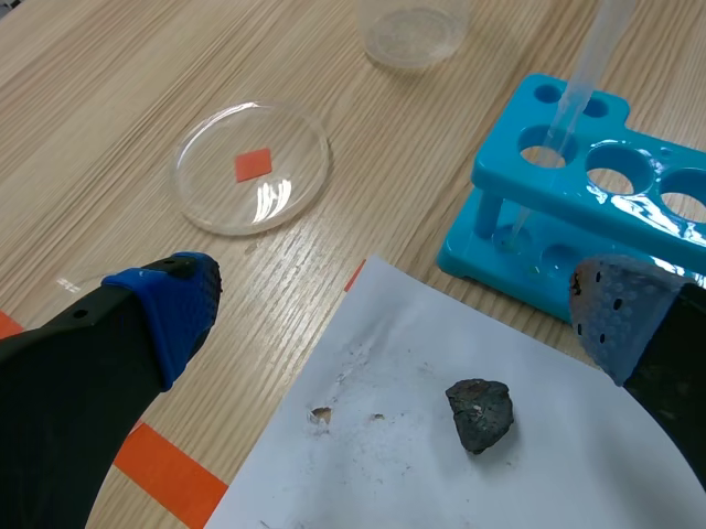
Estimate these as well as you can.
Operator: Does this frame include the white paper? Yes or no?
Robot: Yes
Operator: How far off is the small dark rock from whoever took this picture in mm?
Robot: 158
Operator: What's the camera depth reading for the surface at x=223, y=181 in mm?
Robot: 244
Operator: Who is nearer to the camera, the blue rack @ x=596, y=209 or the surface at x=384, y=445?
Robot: blue rack @ x=596, y=209
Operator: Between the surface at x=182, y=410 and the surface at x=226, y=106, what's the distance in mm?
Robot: 186
